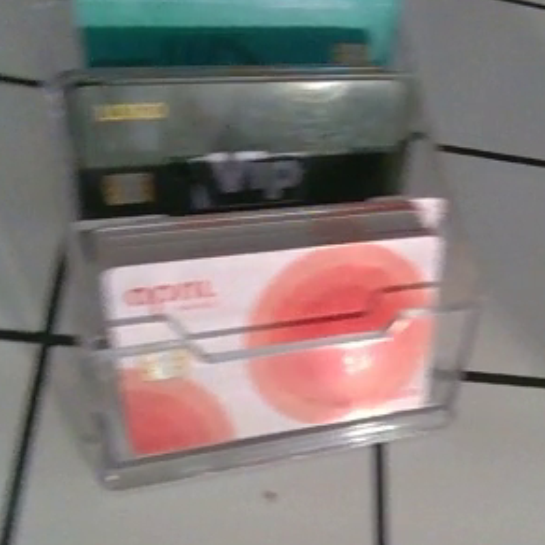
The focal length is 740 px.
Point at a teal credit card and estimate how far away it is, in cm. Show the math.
Pixel: (161, 0)
Opposite edges: (73, 0), (400, 0)
Size in pixels = 400 - 73 = 327 px
Real size ≈ 8.9 cm
Depth = focal length · real size / size in pixels = 740 · 8.9 / 327 = 20.1 cm
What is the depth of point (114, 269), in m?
0.169
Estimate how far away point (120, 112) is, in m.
0.183
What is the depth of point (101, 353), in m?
0.172
